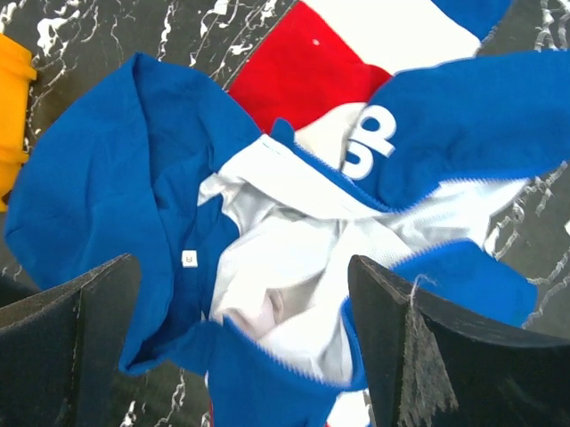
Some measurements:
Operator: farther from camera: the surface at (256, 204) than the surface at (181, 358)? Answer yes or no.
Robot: Yes.
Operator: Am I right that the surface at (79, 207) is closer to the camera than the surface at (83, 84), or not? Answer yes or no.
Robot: Yes.
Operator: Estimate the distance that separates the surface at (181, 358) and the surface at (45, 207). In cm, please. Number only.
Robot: 18.3
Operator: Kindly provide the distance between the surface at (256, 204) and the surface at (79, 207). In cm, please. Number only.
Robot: 15.9
